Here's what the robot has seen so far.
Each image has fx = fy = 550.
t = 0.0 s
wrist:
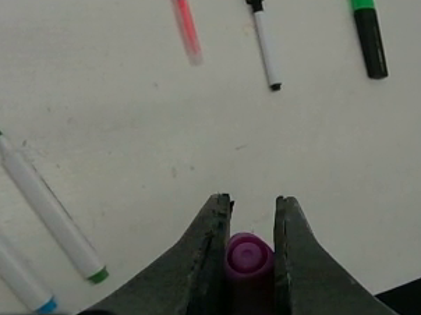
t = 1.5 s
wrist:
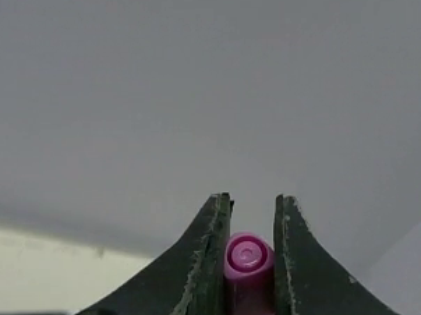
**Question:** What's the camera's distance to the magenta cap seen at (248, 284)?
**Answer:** Roughly 12.6 centimeters

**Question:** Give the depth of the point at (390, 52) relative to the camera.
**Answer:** Roughly 64.5 centimeters

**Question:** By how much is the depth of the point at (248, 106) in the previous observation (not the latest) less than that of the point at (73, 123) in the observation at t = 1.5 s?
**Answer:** 18.5 centimeters

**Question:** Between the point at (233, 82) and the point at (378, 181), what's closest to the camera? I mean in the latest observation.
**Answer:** The point at (233, 82)

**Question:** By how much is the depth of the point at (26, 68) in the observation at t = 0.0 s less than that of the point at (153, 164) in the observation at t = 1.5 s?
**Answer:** 34.2 centimeters

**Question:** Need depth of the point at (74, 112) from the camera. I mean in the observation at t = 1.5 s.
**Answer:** Roughly 62.3 centimeters

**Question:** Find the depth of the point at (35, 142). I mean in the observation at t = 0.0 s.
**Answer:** Roughly 35.5 centimeters

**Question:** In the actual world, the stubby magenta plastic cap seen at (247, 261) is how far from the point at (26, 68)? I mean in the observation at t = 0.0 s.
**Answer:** Roughly 28.4 centimeters

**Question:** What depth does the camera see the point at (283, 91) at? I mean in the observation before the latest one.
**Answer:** Roughly 47.0 centimeters

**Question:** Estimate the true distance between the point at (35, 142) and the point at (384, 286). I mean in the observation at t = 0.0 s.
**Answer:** Roughly 31.6 centimeters

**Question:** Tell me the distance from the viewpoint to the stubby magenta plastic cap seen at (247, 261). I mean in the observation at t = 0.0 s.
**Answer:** Roughly 12.0 centimeters

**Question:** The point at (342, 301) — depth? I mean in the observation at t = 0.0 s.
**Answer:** Roughly 8.0 centimeters

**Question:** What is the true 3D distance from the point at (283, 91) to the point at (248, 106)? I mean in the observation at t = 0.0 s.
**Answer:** Roughly 4.3 centimeters

